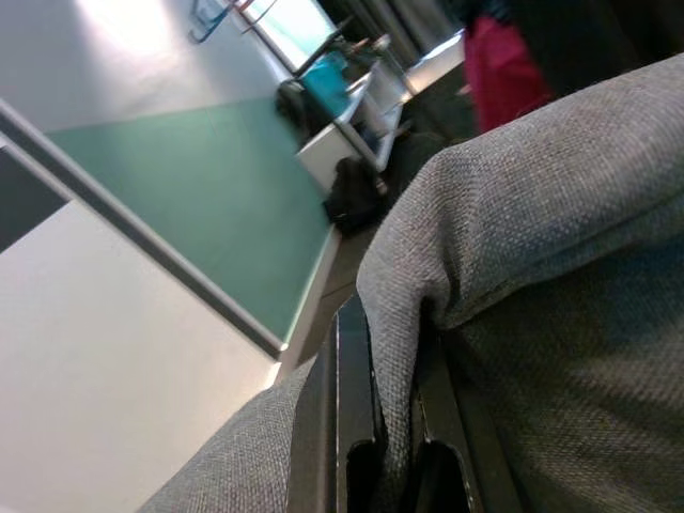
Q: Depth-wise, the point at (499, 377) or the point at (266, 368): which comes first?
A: the point at (499, 377)
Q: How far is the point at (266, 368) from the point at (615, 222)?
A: 140 centimeters
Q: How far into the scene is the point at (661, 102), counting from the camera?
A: 7 centimeters
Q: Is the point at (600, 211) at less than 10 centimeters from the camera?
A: yes
